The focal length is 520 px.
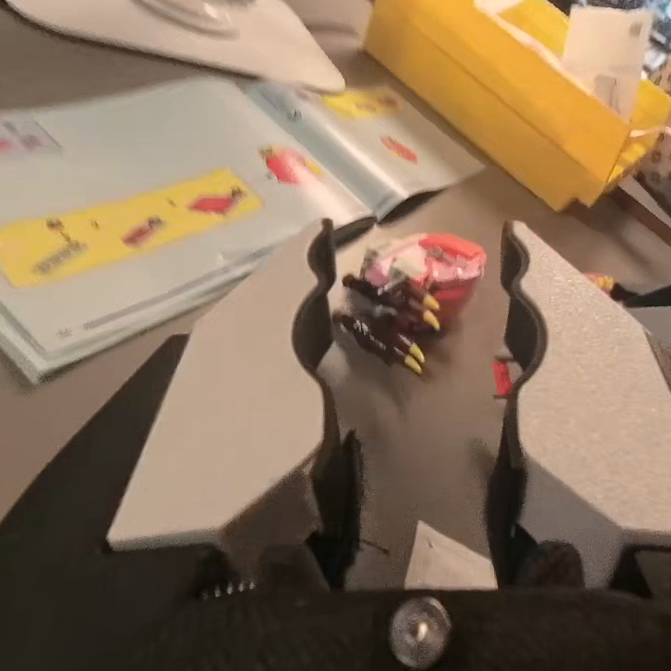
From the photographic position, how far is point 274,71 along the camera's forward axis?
38.4 cm

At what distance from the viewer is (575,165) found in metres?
0.406

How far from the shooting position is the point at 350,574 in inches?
7.23

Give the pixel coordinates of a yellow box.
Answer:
[504,89]

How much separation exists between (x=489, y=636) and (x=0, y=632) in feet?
0.164

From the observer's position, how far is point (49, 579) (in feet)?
0.223

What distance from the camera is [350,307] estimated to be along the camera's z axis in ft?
0.865

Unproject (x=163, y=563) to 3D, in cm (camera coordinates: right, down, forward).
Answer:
(-1.8, 2.5, 6.7)

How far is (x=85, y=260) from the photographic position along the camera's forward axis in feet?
0.719

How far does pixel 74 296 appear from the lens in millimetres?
207

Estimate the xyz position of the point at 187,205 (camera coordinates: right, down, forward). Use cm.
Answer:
(-6.6, -6.4, 25.6)

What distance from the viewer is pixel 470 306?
0.303m

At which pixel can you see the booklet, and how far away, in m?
[76,195], 0.238 m
